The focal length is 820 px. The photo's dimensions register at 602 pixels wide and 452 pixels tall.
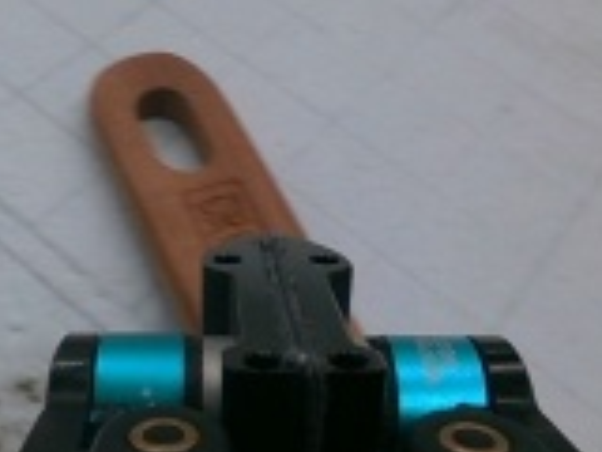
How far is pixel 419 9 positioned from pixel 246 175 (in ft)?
0.227

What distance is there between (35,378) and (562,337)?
8.9 centimetres

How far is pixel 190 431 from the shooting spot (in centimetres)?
6.6

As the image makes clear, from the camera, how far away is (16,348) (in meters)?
0.120

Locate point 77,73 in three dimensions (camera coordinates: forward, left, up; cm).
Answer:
(15.6, 4.4, 3.0)

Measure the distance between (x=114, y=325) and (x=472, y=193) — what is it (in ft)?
0.242

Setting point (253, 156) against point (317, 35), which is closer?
point (253, 156)

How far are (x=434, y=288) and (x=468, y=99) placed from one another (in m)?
0.049

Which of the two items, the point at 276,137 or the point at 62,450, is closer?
the point at 62,450

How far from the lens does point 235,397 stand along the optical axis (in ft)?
0.236

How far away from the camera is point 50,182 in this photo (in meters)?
0.139

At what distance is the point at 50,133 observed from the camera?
0.146 m

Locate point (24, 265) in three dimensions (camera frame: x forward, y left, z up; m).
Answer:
(0.128, 0.045, -0.006)

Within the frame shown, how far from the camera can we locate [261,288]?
8.9 centimetres

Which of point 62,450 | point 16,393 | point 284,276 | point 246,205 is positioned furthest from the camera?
point 246,205

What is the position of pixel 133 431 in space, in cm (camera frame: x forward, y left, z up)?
(6.6, 1.4, -1.7)

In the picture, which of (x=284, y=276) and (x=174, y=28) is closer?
(x=284, y=276)

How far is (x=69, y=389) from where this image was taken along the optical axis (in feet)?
0.246

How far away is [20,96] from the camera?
0.489ft

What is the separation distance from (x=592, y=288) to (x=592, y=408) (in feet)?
0.080

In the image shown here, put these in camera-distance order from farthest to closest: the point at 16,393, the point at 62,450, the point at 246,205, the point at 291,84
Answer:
the point at 291,84 → the point at 246,205 → the point at 16,393 → the point at 62,450

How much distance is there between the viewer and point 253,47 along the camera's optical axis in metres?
0.171
